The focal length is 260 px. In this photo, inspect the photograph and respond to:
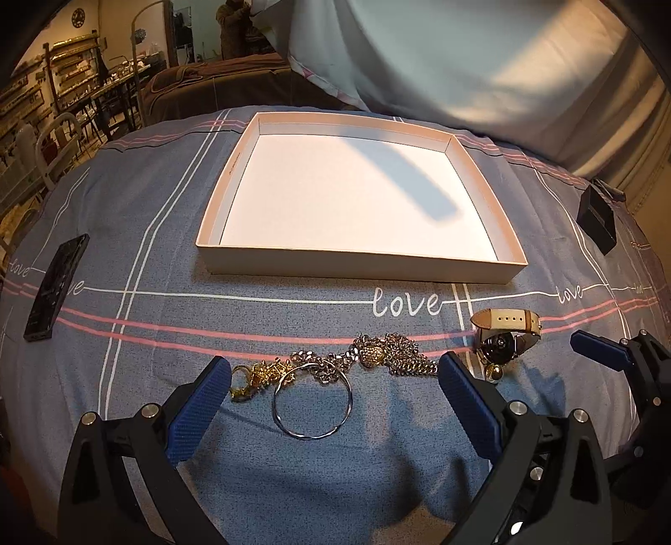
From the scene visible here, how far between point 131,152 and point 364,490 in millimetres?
547

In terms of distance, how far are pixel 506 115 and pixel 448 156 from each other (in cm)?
20.2

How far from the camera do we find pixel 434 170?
1.018 ft

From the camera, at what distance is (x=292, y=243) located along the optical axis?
0.22 meters

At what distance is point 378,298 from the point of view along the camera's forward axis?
0.660 ft

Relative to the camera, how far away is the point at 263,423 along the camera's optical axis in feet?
0.47

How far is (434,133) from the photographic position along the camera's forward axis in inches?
12.44

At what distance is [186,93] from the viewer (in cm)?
69.7

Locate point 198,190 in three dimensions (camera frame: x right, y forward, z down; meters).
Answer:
(-0.158, 0.254, -0.106)

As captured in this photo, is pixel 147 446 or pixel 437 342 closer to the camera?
pixel 147 446

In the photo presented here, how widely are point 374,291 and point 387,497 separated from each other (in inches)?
6.12

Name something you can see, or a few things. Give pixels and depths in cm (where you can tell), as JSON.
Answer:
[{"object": "empty shallow cream box", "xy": [356, 268], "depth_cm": 19.6}, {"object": "beige strap", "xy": [509, 320], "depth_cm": 15.3}, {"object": "black phone", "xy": [56, 289]}, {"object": "small black box", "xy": [595, 220]}, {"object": "thin silver bangle", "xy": [312, 402]}]

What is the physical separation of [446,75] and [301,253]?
44.2 cm

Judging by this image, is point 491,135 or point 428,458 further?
point 491,135

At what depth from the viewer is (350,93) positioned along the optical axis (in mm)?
452

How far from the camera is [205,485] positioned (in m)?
0.11

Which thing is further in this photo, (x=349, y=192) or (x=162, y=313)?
(x=349, y=192)

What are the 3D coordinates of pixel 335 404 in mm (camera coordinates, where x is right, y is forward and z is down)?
(0, 156, 80)
